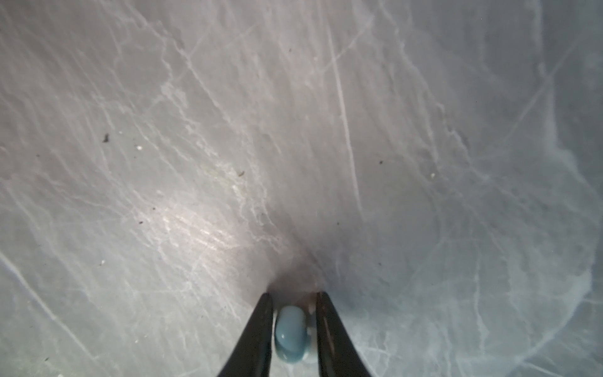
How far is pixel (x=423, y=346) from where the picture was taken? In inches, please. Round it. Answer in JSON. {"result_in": 4}
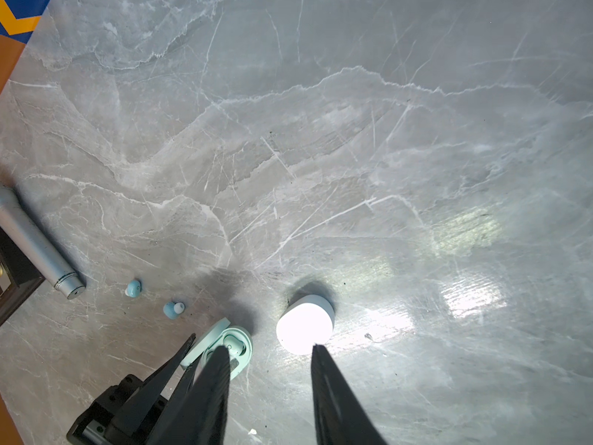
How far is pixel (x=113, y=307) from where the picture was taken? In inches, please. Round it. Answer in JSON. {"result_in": 14}
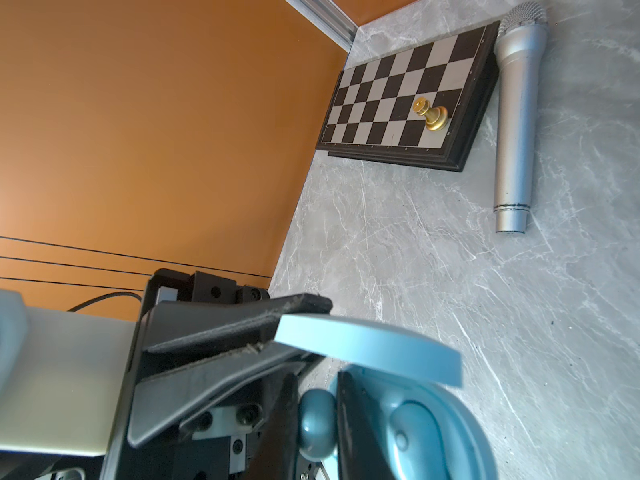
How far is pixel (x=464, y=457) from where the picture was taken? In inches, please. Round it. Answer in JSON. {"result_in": 3}
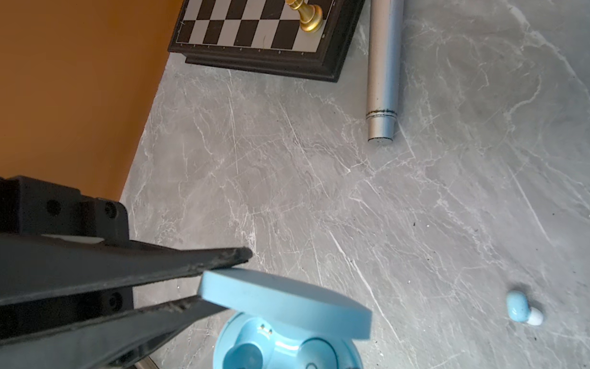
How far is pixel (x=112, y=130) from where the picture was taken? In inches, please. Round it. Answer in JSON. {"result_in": 25}
